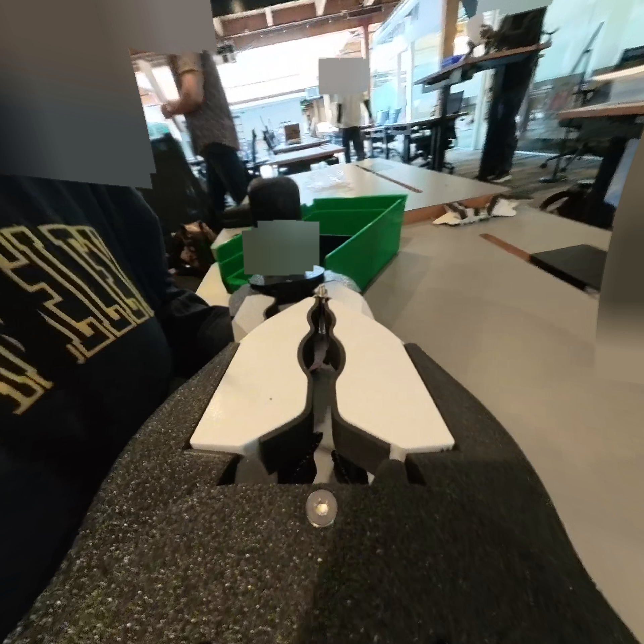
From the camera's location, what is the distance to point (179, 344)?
33.1 cm

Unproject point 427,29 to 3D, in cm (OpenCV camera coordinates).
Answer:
(187.7, -520.0, 480.7)

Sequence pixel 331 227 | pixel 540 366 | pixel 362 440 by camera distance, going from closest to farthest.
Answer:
pixel 362 440
pixel 540 366
pixel 331 227

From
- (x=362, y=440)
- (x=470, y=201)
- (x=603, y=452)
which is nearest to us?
(x=362, y=440)

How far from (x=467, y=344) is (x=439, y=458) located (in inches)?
11.28

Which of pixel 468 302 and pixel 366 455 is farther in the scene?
pixel 468 302

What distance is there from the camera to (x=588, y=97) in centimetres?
323.3

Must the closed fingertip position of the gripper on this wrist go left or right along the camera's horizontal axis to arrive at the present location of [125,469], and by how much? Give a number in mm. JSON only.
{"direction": "left", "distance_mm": 43}

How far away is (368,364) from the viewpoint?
0.086 metres

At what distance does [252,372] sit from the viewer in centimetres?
8.3

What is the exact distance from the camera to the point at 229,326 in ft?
1.069

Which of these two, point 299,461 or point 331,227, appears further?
point 331,227

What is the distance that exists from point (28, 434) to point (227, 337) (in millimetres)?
182

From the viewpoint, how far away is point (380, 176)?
111.2cm

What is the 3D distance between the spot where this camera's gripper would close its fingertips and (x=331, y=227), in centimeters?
48.5

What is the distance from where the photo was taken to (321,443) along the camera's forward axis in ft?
0.794

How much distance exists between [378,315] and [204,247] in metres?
0.942

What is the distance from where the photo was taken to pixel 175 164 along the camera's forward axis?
129.5 centimetres

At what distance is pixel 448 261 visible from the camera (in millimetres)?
479

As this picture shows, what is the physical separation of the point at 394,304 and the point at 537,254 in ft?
0.877

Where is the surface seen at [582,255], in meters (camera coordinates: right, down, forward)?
(0.409, -0.105, 0.424)

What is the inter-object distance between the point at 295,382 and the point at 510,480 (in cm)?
5.4

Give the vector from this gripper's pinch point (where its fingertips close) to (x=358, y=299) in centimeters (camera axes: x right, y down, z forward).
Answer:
(2.7, -0.7, 5.9)

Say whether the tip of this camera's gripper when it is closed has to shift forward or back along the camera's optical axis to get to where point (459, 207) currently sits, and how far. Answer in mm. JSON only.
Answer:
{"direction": "forward", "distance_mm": 473}

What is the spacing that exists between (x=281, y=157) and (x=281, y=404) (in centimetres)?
286.5

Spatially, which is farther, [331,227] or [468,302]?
[331,227]

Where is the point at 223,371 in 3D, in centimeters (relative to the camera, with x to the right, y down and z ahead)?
(-3.0, 1.5, 8.3)
